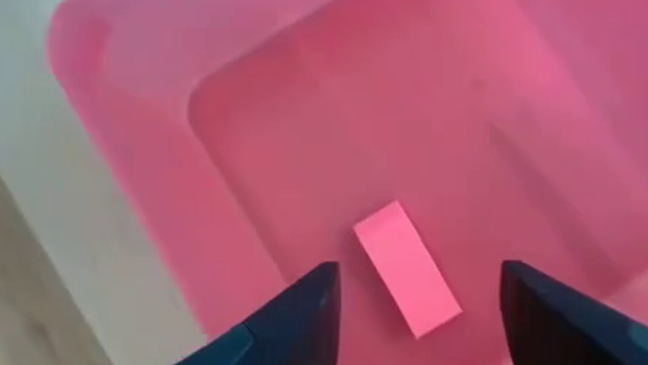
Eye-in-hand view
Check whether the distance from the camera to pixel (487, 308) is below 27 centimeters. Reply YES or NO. YES
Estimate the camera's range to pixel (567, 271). 18.3 centimeters
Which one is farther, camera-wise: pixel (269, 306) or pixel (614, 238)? pixel (614, 238)
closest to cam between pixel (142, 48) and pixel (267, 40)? pixel (142, 48)
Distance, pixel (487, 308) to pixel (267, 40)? 14.5 centimeters
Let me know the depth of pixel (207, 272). 20.2 centimeters
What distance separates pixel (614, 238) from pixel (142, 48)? 19.5 centimeters
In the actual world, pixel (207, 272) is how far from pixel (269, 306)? 12.7 centimeters
